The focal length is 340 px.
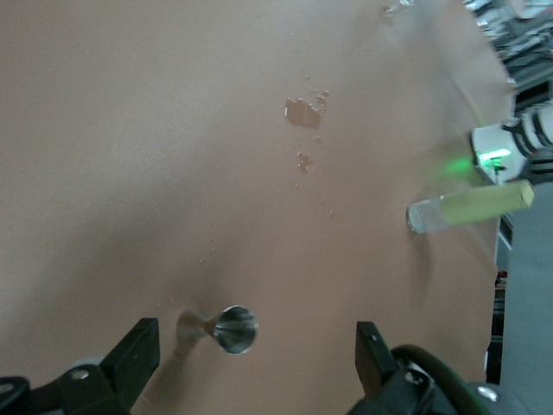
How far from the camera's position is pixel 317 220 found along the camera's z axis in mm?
602

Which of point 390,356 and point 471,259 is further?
point 471,259

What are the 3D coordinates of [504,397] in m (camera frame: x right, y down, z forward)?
(0.063, 0.052, 0.093)

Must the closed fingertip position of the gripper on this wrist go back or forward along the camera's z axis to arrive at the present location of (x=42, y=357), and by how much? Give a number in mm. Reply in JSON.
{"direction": "forward", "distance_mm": 166}

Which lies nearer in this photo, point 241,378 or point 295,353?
point 241,378

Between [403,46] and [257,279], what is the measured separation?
84.9 cm

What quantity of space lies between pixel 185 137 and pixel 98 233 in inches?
7.05

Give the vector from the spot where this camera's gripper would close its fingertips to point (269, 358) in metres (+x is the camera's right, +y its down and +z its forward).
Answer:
(-0.004, 0.150, 0.318)

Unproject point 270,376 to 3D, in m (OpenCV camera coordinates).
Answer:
(-0.012, 0.236, 0.476)

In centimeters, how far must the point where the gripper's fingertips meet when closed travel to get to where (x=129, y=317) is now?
28.1

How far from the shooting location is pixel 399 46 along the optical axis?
37.47 inches

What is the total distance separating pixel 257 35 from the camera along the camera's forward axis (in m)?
0.61

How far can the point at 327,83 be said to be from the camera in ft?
2.33

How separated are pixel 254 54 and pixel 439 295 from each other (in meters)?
0.66

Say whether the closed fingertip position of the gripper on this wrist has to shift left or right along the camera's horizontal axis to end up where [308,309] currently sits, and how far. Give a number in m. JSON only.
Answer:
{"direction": "right", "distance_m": 0.059}

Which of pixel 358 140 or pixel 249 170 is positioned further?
pixel 358 140

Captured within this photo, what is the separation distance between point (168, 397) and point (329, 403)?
0.868ft

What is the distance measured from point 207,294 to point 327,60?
21.88 inches

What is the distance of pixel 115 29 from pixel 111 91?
3.71 inches

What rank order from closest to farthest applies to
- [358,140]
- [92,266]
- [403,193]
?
[92,266] < [358,140] < [403,193]

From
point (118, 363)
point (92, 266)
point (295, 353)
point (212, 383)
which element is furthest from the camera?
point (295, 353)

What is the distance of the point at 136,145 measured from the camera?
0.43 m

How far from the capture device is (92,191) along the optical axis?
390 mm

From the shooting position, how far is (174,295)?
1.384 feet

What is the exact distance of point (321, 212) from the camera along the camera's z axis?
61.3 centimetres

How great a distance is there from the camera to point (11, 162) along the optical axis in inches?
13.80

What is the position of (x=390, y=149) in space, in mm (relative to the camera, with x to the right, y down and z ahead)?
(265, -148, 799)
